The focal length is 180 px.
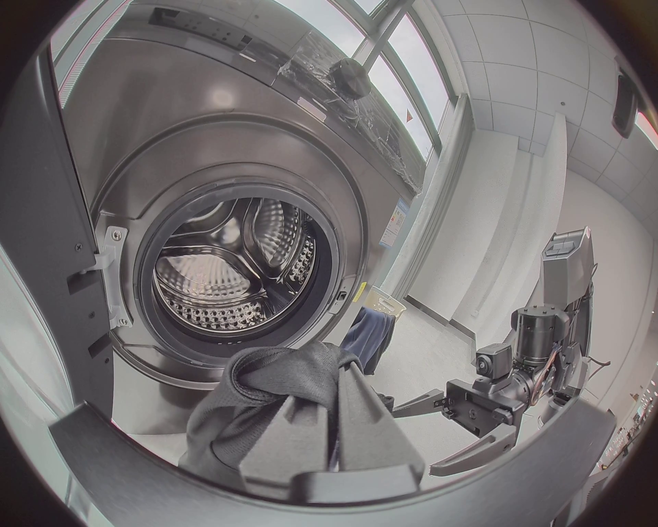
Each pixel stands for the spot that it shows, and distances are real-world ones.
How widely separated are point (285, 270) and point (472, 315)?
8.000 ft

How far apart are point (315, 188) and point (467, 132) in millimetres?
2792

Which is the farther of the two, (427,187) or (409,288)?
(409,288)

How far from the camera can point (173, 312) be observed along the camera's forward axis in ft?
0.79

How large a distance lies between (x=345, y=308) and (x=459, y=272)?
2.12 metres

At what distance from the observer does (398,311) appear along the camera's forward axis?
3.021 feet

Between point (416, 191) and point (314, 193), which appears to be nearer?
point (314, 193)

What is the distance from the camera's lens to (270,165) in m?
0.19

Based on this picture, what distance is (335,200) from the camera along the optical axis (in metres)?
0.27

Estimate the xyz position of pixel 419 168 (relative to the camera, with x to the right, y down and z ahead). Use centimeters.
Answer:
(20.7, -21.7, 35.1)

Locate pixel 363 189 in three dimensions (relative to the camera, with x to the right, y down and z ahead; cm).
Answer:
(5.7, -12.2, 28.1)

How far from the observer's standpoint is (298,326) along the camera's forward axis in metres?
0.36

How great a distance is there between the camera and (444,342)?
1510 mm

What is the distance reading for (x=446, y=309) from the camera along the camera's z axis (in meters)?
1.93

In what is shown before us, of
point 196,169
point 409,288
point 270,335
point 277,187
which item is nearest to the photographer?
point 196,169

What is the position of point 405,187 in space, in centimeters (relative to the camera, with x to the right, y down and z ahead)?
(16.6, -16.2, 34.9)

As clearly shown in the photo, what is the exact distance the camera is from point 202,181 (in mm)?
149

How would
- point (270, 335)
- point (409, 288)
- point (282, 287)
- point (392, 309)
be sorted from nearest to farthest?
point (270, 335) < point (282, 287) < point (392, 309) < point (409, 288)

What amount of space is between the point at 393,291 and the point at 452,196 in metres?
1.46

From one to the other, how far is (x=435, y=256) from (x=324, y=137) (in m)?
2.33

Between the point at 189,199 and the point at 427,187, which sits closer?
the point at 189,199

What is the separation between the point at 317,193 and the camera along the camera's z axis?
244 millimetres

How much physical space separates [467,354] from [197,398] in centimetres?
216.6
